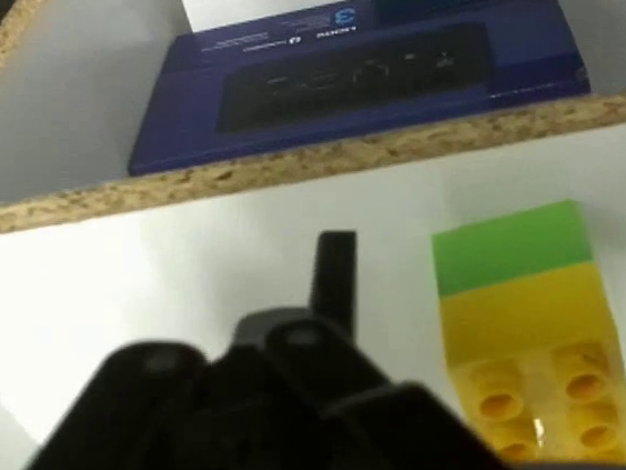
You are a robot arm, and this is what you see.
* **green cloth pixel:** not in frame
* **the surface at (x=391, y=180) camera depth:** 0.160 m
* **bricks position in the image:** (x=522, y=318)
